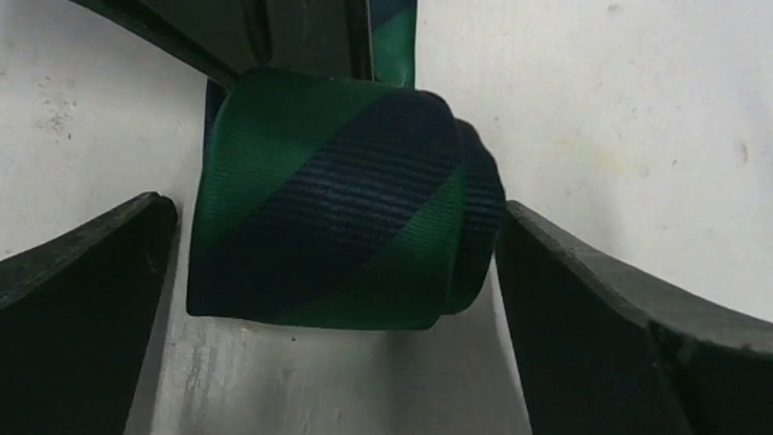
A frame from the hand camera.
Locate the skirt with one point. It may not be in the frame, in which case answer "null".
null

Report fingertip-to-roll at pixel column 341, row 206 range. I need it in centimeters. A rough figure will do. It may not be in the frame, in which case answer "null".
4 cm

